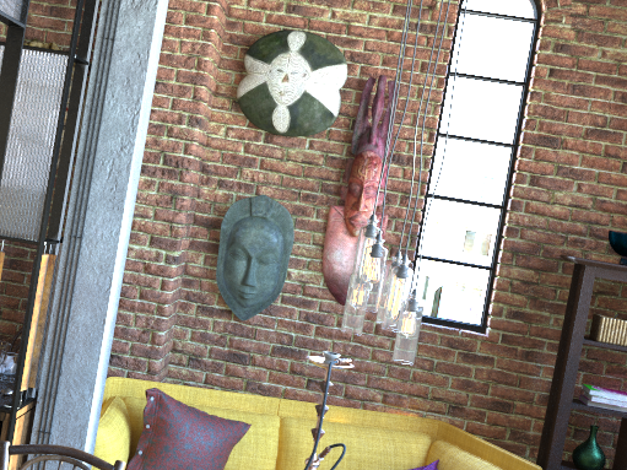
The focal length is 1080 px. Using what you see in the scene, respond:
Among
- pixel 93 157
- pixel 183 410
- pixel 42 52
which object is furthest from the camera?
pixel 183 410

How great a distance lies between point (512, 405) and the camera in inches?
214

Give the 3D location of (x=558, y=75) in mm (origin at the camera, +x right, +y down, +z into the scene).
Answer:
(1178, -774, 5380)

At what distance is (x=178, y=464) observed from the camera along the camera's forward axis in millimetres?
4607

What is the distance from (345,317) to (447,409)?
1.64 metres

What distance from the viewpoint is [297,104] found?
528 centimetres

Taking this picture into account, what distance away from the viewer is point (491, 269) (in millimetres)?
5506

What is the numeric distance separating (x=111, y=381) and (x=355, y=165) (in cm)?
156

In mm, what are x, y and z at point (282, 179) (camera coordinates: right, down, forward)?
(-158, -277, 5425)

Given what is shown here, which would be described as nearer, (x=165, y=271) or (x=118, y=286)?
(x=118, y=286)

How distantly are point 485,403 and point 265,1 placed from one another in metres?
2.27

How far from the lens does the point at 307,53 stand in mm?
5267

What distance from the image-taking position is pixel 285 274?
17.6 ft

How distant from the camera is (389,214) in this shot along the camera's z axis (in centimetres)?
542

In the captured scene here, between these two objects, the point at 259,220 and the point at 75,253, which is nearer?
the point at 75,253

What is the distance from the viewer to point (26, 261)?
5.45m

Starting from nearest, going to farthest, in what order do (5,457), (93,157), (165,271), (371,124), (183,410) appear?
1. (5,457)
2. (93,157)
3. (183,410)
4. (165,271)
5. (371,124)

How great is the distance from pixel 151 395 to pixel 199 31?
171cm

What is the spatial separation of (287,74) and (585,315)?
1791 millimetres

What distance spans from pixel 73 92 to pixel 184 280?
67.8 inches

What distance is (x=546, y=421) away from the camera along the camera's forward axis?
5.32m

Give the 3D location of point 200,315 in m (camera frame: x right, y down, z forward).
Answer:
(-0.57, 0.41, 5.45)

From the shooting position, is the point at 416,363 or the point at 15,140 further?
the point at 416,363
